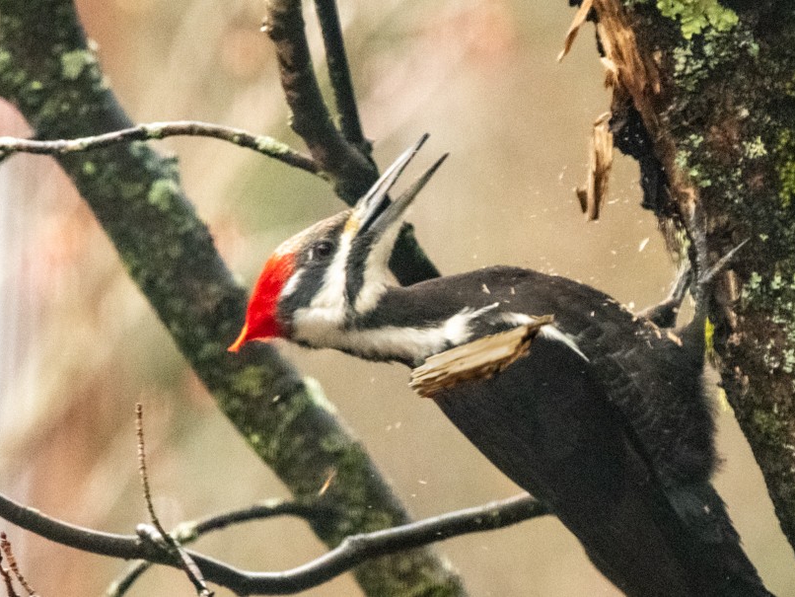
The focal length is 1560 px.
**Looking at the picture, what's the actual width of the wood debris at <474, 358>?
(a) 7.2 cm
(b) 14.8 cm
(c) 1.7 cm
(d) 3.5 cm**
c

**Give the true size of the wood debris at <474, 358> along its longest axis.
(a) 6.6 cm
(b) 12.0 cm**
a

